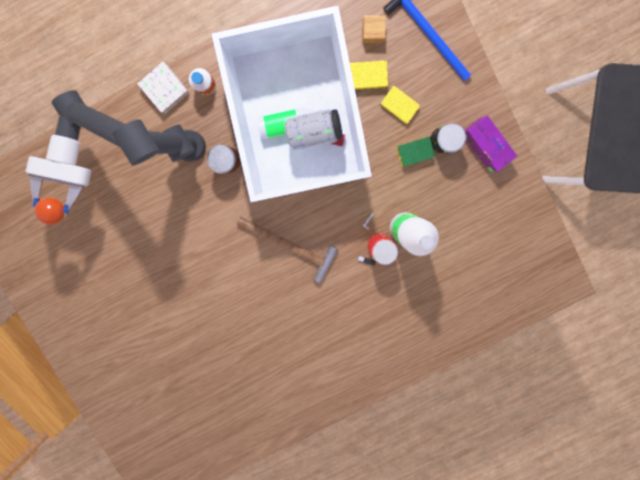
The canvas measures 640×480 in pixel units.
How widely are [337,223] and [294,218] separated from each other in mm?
125

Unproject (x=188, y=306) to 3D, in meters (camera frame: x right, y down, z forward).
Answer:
(-0.387, 0.197, 1.557)

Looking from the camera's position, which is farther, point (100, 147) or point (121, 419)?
point (121, 419)

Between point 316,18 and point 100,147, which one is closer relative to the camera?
point 316,18

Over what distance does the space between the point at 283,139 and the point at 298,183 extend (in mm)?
128

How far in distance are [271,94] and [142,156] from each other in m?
0.521

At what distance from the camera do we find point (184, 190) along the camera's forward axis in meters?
1.513

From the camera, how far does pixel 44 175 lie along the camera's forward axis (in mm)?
1251

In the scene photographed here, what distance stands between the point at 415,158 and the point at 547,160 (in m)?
1.140

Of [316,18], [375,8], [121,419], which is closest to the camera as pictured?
[316,18]

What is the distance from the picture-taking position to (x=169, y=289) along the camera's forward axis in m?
1.550

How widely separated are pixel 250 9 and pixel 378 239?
134.2 centimetres

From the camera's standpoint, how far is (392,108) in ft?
4.802

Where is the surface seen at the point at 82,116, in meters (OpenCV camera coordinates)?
(-0.535, -0.277, 1.198)

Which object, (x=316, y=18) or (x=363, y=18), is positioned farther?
(x=363, y=18)

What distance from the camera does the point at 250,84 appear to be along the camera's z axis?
1.473 meters

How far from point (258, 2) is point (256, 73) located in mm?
942

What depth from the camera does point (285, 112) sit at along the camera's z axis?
56.53 inches

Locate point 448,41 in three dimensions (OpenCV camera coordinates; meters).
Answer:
(0.352, -0.545, 1.465)

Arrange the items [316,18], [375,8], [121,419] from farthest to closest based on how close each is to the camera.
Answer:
1. [121,419]
2. [375,8]
3. [316,18]

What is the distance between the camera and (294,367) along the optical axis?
1.585 m

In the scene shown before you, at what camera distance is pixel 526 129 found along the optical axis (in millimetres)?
2316

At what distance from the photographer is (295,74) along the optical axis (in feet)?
4.824
